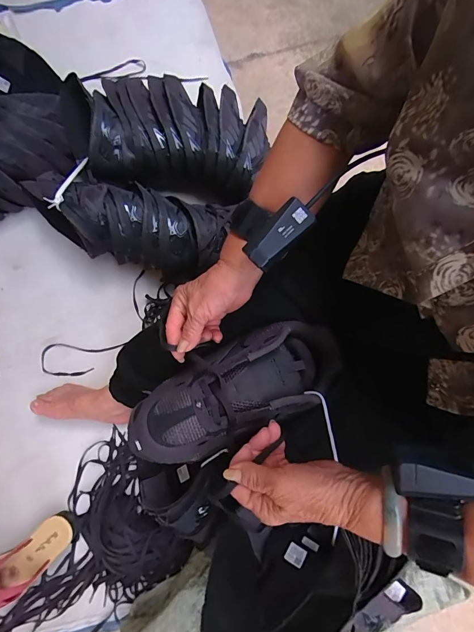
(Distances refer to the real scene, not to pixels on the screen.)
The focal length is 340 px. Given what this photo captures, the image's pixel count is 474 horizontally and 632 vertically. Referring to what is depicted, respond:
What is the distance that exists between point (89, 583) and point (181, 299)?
66.1 cm

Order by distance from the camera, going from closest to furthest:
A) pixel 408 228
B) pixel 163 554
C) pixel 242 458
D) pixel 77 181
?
pixel 408 228
pixel 242 458
pixel 163 554
pixel 77 181

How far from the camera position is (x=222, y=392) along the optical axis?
381mm

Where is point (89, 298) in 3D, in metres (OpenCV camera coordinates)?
(-0.360, -0.043, 0.810)

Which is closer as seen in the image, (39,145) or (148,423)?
(148,423)

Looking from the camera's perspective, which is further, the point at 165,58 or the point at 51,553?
the point at 165,58

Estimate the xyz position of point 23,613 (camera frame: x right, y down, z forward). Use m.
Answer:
(-0.415, 0.576, 0.658)

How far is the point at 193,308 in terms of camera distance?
36.0 centimetres

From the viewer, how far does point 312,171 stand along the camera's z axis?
0.316 m

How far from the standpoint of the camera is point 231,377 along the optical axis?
0.389 m

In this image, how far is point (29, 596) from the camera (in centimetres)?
66.5

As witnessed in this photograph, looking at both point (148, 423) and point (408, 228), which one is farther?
point (148, 423)

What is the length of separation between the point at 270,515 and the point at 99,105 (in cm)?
82.5

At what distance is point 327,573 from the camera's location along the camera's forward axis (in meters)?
0.469

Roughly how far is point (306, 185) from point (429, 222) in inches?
5.12

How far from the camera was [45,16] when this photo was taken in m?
1.046

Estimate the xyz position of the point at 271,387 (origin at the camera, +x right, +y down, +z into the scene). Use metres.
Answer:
(0.039, 0.082, 0.388)

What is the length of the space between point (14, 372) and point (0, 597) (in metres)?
0.410

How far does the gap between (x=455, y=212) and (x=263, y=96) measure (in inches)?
37.19

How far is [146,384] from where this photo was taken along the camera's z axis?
0.579 m

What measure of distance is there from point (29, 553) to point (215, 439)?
0.546 meters

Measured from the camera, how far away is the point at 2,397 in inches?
28.87

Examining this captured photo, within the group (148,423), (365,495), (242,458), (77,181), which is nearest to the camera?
(365,495)
